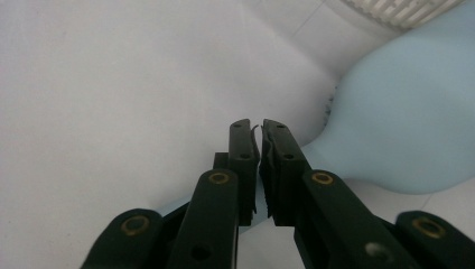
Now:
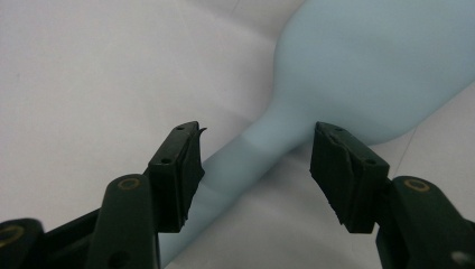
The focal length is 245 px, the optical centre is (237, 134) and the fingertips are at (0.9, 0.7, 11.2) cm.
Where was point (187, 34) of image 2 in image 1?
[245, 42]
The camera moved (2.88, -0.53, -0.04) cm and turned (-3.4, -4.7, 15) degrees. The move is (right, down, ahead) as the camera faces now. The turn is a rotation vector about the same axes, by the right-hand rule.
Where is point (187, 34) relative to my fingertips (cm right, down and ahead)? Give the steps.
Same point in image 1: (245, 42)
Lens distortion: small
With the camera's turn undone = (245, 42) rotated by (3.4, 4.7, -15) degrees = (239, 23)
Parallax in x = 239 - 187 = 52 px
Pixels from centre = 239 - 237 = 2 px
Depth = (focal length · move right - pixels from centre · move ahead) / parallax = (245 · 2.88 - 2 · (-0.04)) / 52 = (705.6 - (-0.08)) / 52 = 705.68 / 52 = 13.6 cm
Right of the camera = (x - centre x) · depth / focal length = (187 - 237) · 13.6 / 245 = -2.8 cm
Down from the camera = (y - centre y) · depth / focal length = (34 - 134) · 13.6 / 245 = -5.6 cm
Offset = (right, down, depth) - fingertips = (-2.8, -5.6, 13.6) - (0.9, 0.7, 11.2) = (-3.7, -6.3, 2.4) cm
Between the fingers? no
